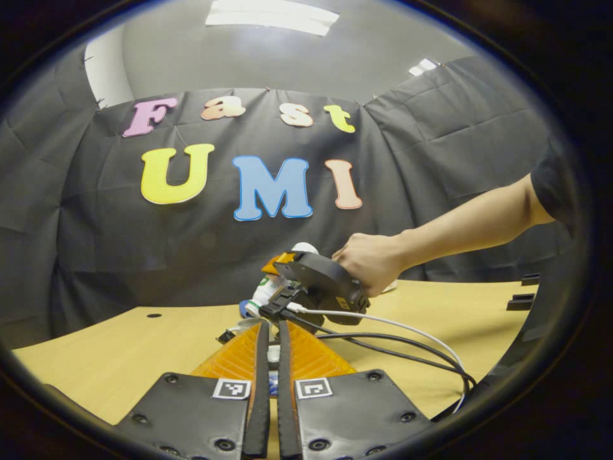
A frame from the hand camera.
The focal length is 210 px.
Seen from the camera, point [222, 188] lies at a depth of 79.5 cm.
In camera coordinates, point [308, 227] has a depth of 91.8 cm.
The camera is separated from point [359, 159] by 109.0 cm.
